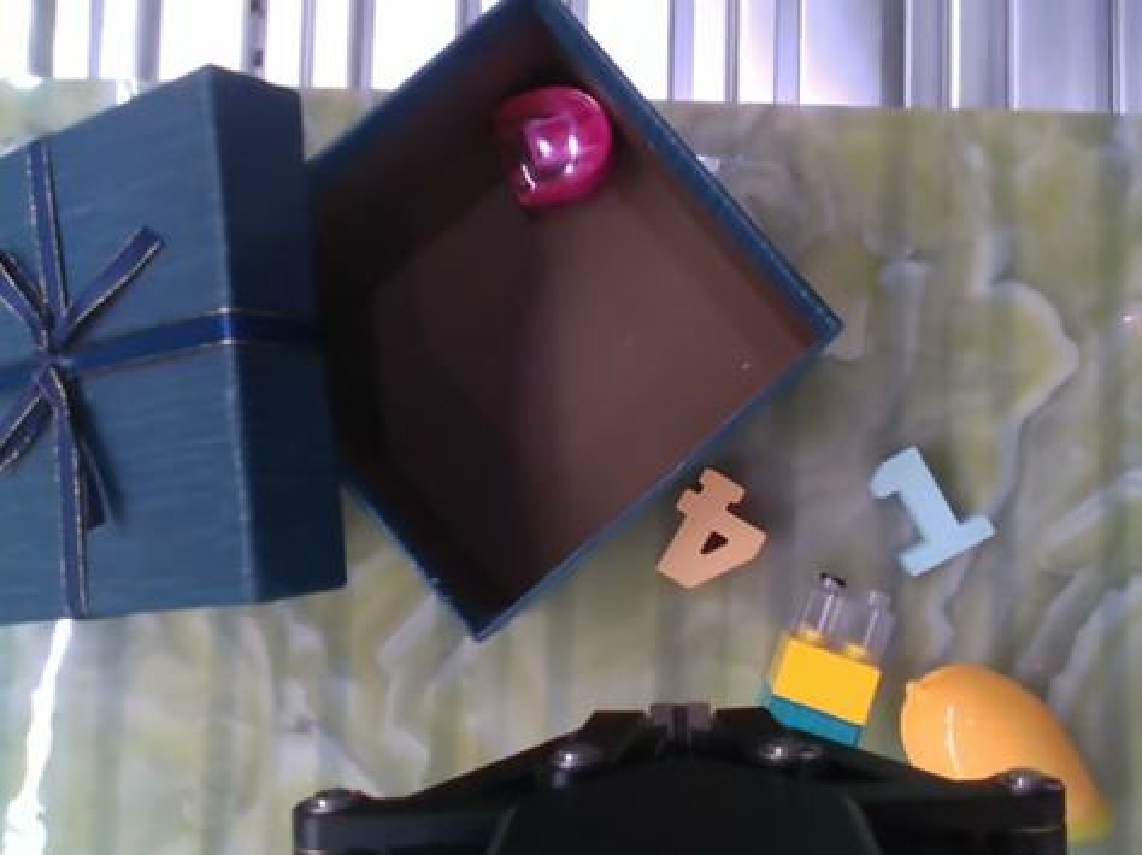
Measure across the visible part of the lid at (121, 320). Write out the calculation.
Actual size ≈ 14.7 cm
Endpoints: (102, 114), (149, 610)
Size in the image = √((149 − 102)² + (610 − 114)²) = 498 px
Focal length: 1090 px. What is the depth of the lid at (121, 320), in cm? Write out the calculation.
Distance from the camera = focal length × actual size / size in the image = 1090 × 14.7 / 498 = 32.2 cm
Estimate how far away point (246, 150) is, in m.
0.310
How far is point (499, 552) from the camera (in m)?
0.389
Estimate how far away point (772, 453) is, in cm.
39.2
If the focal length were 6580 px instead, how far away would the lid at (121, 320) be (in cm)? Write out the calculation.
Distance from the camera = focal length × actual size / size in the image = 6580 × 14.7 / 498 = 194.2 cm
